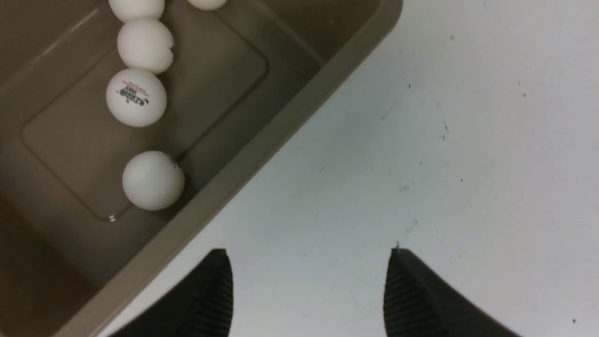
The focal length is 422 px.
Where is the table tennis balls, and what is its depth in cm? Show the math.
Position in the image: (153, 179)
Endpoints: (132, 158), (172, 204)
Size in the image = √((172 − 132)² + (204 − 158)²) = 61 px
Physical size ≈ 4.0 cm
Distance from the camera = focal length × physical size ÷ size in the image = 422 × 4.0 ÷ 61 = 27.7 cm
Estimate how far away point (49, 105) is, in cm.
31.7
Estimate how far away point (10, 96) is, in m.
0.315
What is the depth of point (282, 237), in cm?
31.3
